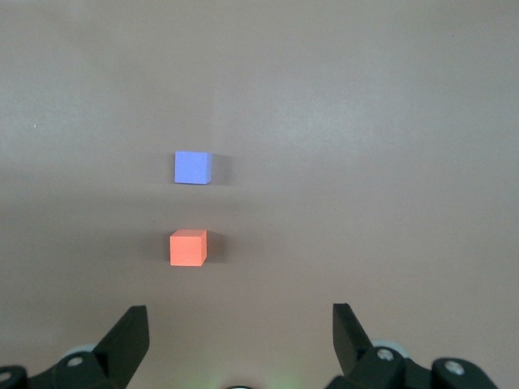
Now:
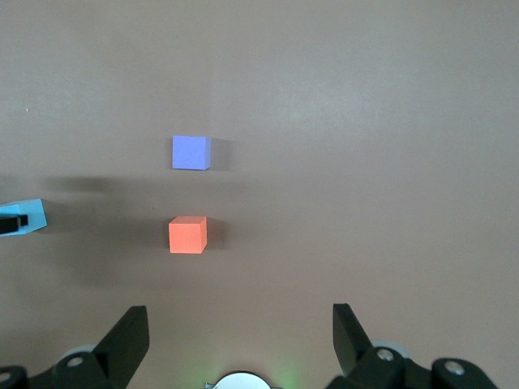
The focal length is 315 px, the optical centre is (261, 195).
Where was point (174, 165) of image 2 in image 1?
[176, 180]
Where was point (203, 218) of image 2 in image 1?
[203, 231]
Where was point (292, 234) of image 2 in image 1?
[290, 247]
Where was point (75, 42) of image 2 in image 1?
[83, 62]
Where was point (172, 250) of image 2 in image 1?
[172, 263]
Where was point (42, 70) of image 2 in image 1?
[51, 89]
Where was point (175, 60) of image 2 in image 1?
[179, 80]
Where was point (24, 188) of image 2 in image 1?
[28, 201]
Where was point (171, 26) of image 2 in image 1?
[175, 48]
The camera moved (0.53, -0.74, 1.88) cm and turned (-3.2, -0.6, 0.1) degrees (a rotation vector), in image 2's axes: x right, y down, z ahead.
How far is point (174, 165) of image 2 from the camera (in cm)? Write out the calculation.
In image 1: (176, 180)
Lens distortion: small
Corrected for the turn = (176, 180) rotated by (3.2, 0.6, -0.1) degrees = (179, 163)
Parallax in x = 179 - 174 = 5 px, too small to triangulate
Estimated depth ≈ 58.8 cm
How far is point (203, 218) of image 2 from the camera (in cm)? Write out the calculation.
In image 1: (203, 231)
Lens distortion: small
Corrected for the turn = (203, 231) rotated by (3.2, 0.6, -0.1) degrees = (207, 213)
Parallax in y = 213 - 218 = -5 px, too small to triangulate
Estimated depth ≈ 65.2 cm
